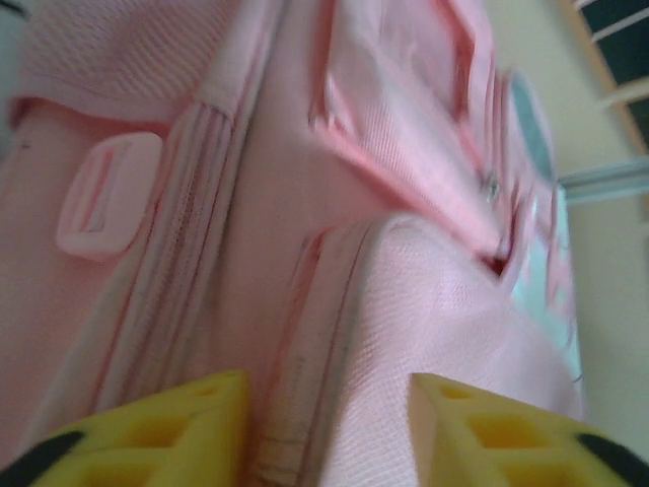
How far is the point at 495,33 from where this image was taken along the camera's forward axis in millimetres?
336

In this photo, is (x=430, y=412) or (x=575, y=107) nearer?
(x=430, y=412)

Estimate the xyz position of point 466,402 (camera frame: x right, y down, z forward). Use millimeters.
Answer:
(27, 29, 75)

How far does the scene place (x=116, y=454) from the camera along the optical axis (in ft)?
0.193

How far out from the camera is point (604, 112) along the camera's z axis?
47.9cm

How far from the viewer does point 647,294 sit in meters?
0.615

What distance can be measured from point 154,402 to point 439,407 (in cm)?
5.3

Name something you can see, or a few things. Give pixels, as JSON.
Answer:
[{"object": "backpack", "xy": [426, 304]}, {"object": "flat pink buckle", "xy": [102, 193]}]

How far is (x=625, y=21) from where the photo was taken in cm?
33.8

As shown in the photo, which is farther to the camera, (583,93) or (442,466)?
(583,93)

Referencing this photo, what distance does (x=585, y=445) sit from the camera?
2.40 inches

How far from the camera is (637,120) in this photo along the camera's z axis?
1.649 ft

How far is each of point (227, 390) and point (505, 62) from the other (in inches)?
15.77

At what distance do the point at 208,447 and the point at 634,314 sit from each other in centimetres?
75.6

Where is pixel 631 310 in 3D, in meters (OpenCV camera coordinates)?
(0.486, 0.102, 0.624)

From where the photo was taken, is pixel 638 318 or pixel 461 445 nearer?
pixel 461 445

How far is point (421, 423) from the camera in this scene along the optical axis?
0.087 m
